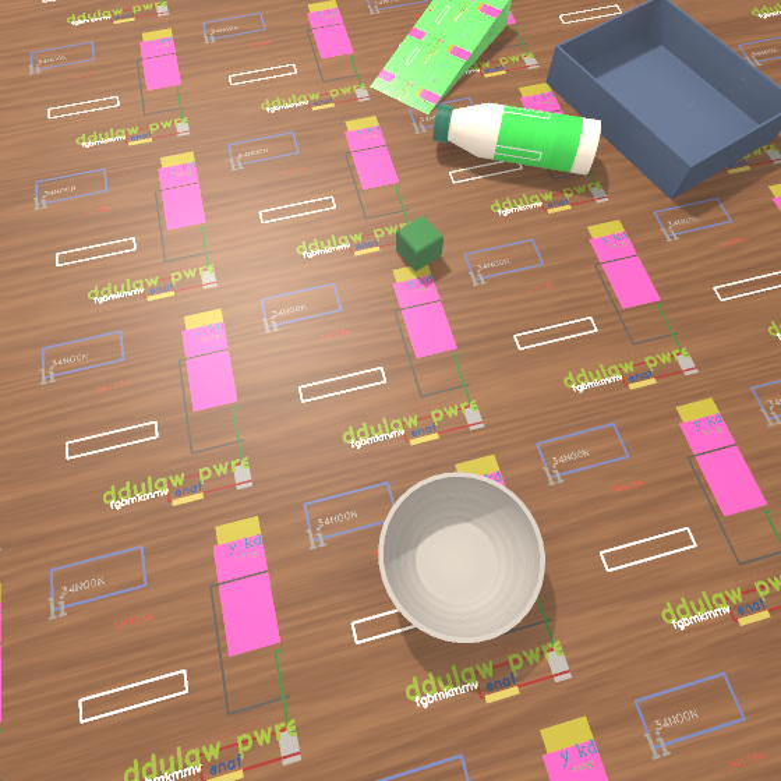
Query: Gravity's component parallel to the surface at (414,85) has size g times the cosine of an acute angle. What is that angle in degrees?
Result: ~78°
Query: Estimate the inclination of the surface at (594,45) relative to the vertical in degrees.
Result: ~0°
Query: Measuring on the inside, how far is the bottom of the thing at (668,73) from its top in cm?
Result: ~3.6 centimetres
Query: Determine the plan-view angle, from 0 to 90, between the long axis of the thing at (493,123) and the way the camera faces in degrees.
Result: ~78°
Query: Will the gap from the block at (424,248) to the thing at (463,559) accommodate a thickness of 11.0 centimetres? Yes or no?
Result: Yes
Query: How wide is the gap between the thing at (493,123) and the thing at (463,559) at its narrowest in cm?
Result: ~29.0 centimetres
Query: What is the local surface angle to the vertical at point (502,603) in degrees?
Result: ~36°
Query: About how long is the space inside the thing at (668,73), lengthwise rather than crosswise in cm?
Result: ~16.7 centimetres
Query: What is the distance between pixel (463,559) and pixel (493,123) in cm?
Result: ~35.4 centimetres
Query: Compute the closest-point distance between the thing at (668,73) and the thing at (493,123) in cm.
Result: ~2.2 centimetres
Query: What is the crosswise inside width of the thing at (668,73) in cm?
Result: ~12.6 centimetres
